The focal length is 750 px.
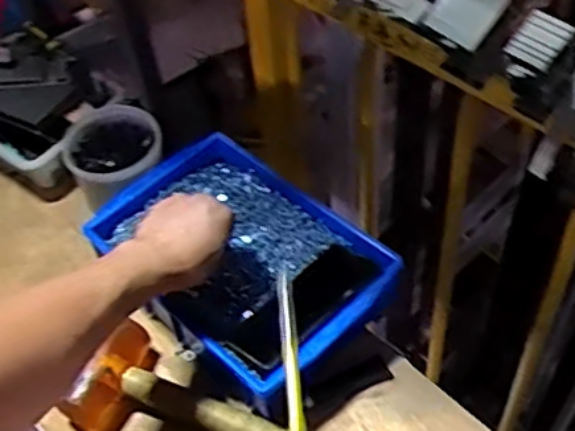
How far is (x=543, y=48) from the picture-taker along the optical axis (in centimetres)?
57.4

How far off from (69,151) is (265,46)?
0.301 metres

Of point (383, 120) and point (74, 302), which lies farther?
point (383, 120)

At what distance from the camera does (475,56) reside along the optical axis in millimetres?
608

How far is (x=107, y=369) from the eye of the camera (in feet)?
2.499

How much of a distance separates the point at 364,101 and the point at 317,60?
0.329 m

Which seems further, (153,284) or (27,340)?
(153,284)

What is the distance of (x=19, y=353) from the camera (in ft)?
1.728

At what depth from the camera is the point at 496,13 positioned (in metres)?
0.595

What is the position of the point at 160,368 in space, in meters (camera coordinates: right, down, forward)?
(-0.138, 0.166, 0.817)

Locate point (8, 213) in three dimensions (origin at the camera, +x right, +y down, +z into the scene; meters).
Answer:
(-0.372, -0.003, 0.998)

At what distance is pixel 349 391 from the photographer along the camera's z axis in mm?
782

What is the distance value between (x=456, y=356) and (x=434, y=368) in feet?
0.722

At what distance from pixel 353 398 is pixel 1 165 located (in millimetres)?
592

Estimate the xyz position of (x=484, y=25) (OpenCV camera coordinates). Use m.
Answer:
(0.155, -0.150, 0.598)

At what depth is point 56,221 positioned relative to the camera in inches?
38.43

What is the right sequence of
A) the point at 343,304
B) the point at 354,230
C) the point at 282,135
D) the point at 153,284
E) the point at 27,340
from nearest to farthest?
the point at 27,340
the point at 153,284
the point at 343,304
the point at 354,230
the point at 282,135

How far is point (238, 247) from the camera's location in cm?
82.5

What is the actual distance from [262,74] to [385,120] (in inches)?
8.44

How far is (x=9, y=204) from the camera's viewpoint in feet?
3.304

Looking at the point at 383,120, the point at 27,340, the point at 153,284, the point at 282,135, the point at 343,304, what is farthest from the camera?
the point at 282,135

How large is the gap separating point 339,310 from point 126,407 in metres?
0.244

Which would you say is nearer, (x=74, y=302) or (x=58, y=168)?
(x=74, y=302)
